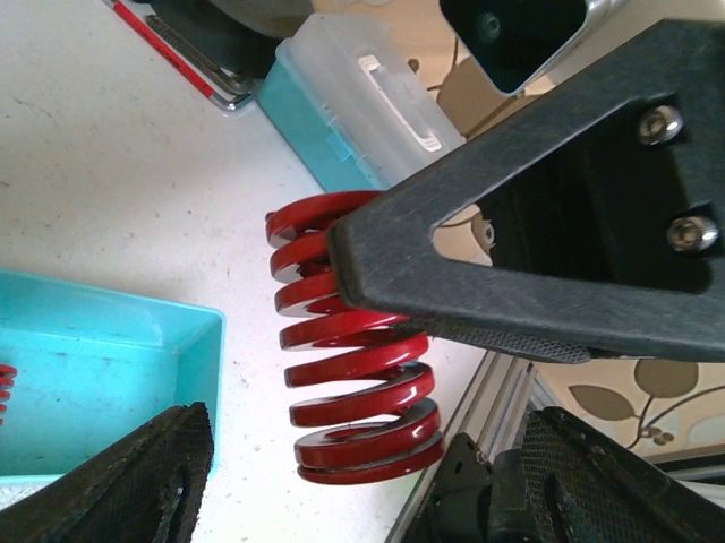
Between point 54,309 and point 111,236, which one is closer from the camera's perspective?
point 54,309

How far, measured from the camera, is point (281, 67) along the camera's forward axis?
1.634 ft

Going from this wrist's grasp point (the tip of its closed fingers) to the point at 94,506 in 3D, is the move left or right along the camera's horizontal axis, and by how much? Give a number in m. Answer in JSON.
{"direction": "left", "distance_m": 0.036}

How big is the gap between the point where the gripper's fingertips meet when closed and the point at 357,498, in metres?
0.340

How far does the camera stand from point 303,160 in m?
0.543

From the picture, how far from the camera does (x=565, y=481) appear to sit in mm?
76

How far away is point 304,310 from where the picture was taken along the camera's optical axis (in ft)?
0.284

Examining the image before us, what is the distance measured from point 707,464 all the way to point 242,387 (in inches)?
23.59

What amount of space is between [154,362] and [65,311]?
0.076m

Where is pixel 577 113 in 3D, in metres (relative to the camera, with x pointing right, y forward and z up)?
(0.038, 0.080, 0.030)

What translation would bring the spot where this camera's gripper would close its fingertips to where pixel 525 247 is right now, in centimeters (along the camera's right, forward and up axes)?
(4.1, 2.3, 4.2)

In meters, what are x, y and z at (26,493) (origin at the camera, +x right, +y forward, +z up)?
(-0.203, 0.258, -0.128)

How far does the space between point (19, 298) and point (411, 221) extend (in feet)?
0.930

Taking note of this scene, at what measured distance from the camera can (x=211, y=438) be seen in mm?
97

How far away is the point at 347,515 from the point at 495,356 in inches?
12.71

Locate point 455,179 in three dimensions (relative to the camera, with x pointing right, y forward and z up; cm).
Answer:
(1.5, 7.7, 1.7)

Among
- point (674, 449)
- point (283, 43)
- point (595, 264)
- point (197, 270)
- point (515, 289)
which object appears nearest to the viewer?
point (515, 289)

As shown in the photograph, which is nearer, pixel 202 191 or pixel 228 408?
pixel 228 408

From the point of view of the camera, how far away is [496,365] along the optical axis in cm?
61.0

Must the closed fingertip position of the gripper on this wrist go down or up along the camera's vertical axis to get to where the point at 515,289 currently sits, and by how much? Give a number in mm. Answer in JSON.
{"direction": "up", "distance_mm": 32}

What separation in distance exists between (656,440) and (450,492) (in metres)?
0.392

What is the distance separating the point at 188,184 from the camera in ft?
1.399

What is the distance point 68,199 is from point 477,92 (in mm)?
475

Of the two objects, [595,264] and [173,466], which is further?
[595,264]

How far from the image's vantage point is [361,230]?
2.87 inches

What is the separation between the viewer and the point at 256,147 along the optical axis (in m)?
0.508

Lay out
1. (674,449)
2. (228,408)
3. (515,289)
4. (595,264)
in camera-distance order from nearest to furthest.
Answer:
(515,289), (595,264), (228,408), (674,449)
